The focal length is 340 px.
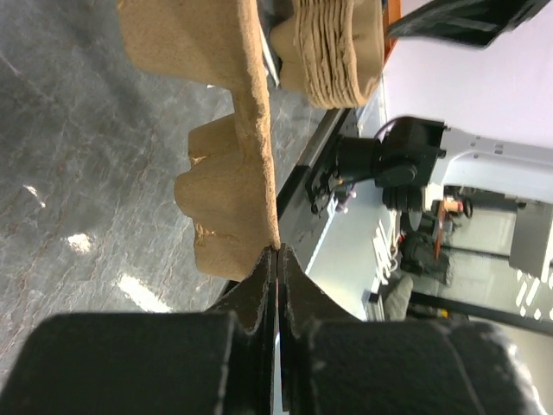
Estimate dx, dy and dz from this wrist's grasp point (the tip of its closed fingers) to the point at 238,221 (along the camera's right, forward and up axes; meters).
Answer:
(-0.017, 0.002, 0.013)

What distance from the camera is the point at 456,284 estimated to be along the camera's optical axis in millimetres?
3975

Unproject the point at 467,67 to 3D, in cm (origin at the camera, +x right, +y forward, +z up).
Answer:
(35.4, 63.7, 26.9)

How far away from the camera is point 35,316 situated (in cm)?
17.8

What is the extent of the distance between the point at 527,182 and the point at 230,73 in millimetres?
417

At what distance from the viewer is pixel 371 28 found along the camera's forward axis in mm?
348

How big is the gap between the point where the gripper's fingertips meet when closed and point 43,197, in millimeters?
127

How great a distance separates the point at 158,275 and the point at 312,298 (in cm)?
19.2

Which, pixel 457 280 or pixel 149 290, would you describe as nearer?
pixel 149 290

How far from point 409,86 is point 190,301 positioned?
25.53 inches

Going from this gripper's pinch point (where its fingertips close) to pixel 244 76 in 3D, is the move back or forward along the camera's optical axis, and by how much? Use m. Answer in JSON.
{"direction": "back", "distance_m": 0.035}

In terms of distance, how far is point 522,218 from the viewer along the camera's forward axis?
1030mm

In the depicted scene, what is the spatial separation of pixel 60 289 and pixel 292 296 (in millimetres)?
163

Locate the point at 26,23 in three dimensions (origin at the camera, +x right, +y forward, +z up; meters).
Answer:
(-0.121, 0.159, 0.088)

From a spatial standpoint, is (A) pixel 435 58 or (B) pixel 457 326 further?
(A) pixel 435 58

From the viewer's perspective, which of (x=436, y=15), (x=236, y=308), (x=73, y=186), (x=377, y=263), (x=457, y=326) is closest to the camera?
(x=457, y=326)

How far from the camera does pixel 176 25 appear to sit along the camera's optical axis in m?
0.116

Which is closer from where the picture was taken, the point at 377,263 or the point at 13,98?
the point at 13,98

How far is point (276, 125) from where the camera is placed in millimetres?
368

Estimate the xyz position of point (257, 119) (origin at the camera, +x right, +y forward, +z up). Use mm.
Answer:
(-9, 121, 32)

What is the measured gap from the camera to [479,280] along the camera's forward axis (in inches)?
150.46

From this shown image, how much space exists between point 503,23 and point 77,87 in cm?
28.9

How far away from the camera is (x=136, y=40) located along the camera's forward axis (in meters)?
0.125

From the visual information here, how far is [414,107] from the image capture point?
74.6 centimetres

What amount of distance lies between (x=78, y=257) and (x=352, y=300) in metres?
0.616

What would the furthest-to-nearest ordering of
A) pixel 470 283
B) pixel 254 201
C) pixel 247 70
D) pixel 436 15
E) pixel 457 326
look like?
pixel 470 283 > pixel 436 15 > pixel 254 201 > pixel 247 70 > pixel 457 326

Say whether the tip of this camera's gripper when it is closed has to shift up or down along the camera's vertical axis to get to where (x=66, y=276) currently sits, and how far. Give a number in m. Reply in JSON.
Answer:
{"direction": "down", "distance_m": 0.020}
